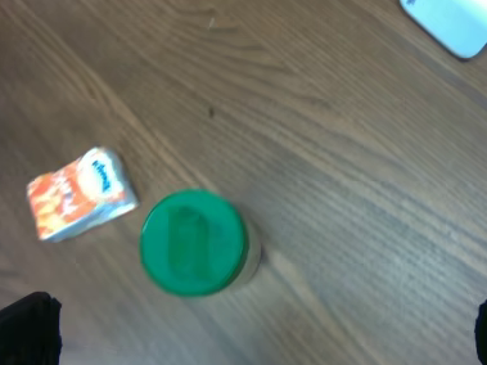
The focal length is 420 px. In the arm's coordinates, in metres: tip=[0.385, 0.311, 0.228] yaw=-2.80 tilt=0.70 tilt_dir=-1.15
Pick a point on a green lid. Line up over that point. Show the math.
Green lid: at (194, 235)
Where the gripper would land: (299, 290)
Error right in the picture ≈ -0.061 m
Error up in the picture ≈ 0.033 m
Picture right, in the arm's axes = (cos(yaw), sin(yaw)) = (cos(-2.80), sin(-2.80)) = (-0.942, -0.335)
Picture up, in the arm's axes = (-sin(yaw), cos(yaw)) = (0.335, -0.942)
Move = error right × picture right + error up × picture up = -0.061 × (-0.942, -0.335) + 0.033 × (0.335, -0.942) = (0.069, -0.011) m
Target = tip + move = (0.385, 0.311) + (0.069, -0.011) = (0.454, 0.300) m
Distance to move = √(0.069² + (-0.011)²) = 0.070 m
Lined up before the move (within 0.02 m)? 0.070 ≥ 0.02, so no
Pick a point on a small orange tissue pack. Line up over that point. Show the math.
Small orange tissue pack: at (80, 195)
Where the gripper would land: (299, 290)
Error right in the picture ≈ -0.169 m
Error up in the picture ≈ 0.070 m
Picture right, in the arm's axes = (cos(yaw), sin(yaw)) = (cos(-2.80), sin(-2.80)) = (-0.942, -0.335)
Picture up, in the arm's axes = (-sin(yaw), cos(yaw)) = (0.335, -0.942)
Move = error right × picture right + error up × picture up = -0.169 × (-0.942, -0.335) + 0.070 × (0.335, -0.942) = (0.183, -0.009) m
Target = tip + move = (0.385, 0.311) + (0.183, -0.009) = (0.568, 0.302) m
Distance to move = √(0.183² + (-0.009)²) = 0.183 m
Lined up before the move (within 0.02 m)? 0.183 ≥ 0.02, so no
